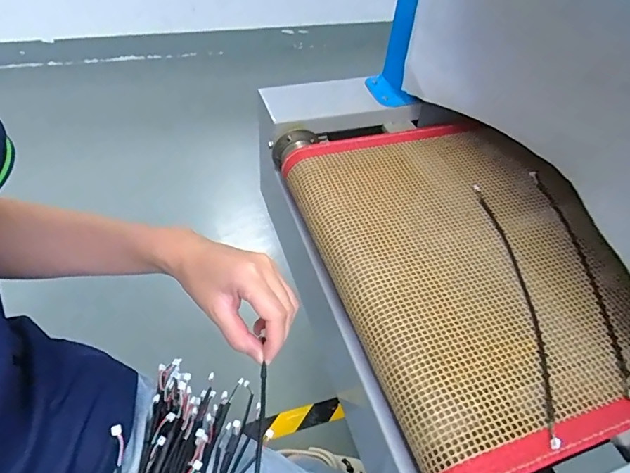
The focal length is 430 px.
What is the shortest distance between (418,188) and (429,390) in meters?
0.249

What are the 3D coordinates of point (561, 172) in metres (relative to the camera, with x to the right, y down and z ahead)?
(0.261, -0.068, 0.452)

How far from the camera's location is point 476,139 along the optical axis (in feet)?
1.846

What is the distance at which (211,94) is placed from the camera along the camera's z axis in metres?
1.967

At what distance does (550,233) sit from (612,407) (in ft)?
0.626

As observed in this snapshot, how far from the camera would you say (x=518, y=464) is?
0.981ft

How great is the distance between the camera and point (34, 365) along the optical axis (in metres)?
0.331

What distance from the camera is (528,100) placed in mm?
390

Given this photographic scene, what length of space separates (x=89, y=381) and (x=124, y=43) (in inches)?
71.73

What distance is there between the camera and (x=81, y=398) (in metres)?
0.331

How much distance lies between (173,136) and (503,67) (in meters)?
1.782

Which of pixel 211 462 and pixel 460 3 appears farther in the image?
pixel 460 3

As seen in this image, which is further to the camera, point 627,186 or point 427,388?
point 627,186

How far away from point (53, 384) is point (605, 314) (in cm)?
48.0

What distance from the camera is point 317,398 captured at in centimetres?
91.6

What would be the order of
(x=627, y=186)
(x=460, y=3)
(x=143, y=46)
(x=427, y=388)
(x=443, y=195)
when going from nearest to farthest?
(x=427, y=388) < (x=627, y=186) < (x=460, y=3) < (x=443, y=195) < (x=143, y=46)

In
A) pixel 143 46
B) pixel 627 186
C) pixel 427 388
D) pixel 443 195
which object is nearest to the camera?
pixel 427 388

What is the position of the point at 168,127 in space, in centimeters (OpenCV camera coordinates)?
(-66.2, -49.4, 192.8)

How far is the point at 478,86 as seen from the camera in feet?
1.576

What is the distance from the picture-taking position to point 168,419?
36.4 centimetres

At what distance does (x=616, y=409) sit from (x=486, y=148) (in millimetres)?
335

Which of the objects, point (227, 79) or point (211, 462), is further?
point (227, 79)

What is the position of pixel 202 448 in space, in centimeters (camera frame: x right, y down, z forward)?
(-9.6, 18.0, 36.4)
